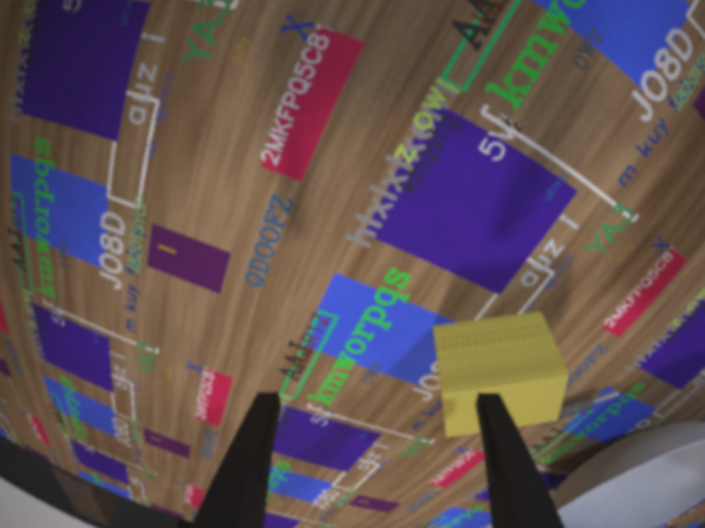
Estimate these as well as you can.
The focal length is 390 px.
Q: Tell me how much farther the gripper must advance to line up with the plug. Use centimeters.
A: 4.0
Q: Tell me how much farther the gripper must advance to line up with pixel x=423, y=369. Use centimeters.
A: 4.9
Q: Tell me how much farther the gripper must advance to line up with pixel x=401, y=234. Use centimeters.
A: 5.0
Q: Tell me how much farther the gripper must advance to line up with the bowl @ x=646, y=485. Use centimeters.
A: 3.4
